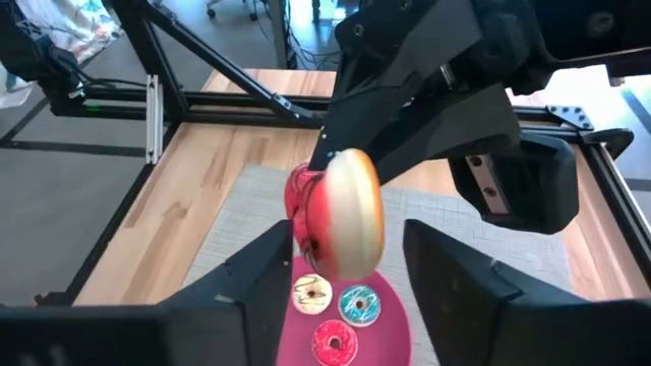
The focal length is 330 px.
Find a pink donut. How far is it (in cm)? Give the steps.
Pixel: (336, 337)
Edges: (312, 342), (357, 342)
Apparent span = 357 − 312 = 45 px
True span ≈ 5.0 cm
Distance from the camera = focal length × true span ÷ apparent span = 330 × 5.0 ÷ 45 = 36.7 cm
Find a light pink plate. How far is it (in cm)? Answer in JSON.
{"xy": [385, 337], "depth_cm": 38.0}
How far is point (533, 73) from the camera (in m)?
0.136
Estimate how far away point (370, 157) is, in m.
0.122
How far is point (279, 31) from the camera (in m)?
1.632
